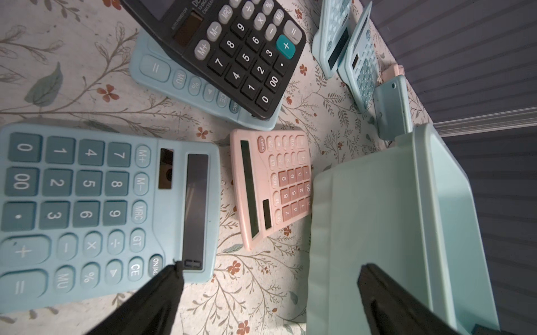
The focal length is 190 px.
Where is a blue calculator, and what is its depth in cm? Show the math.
Location: (87, 203)
Edge pixels: (110, 133), (110, 293)
Apparent size = 293 - 133 = 160 px
True size ≈ 12.1 cm
Distance = focal length * true size / apparent size = 190 * 12.1 / 160 = 14.4 cm
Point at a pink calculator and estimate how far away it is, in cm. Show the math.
Location: (269, 185)
Edge pixels: (269, 131), (275, 231)
Apparent size = sqrt((275 - 269)^2 + (231 - 131)^2) = 100 px
True size ≈ 11.7 cm
Distance = focal length * true size / apparent size = 190 * 11.7 / 100 = 22.2 cm
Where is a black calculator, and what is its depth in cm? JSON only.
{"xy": [232, 49], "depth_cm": 17.3}
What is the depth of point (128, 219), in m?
0.159
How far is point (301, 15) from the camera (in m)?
0.298
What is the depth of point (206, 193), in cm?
18.1
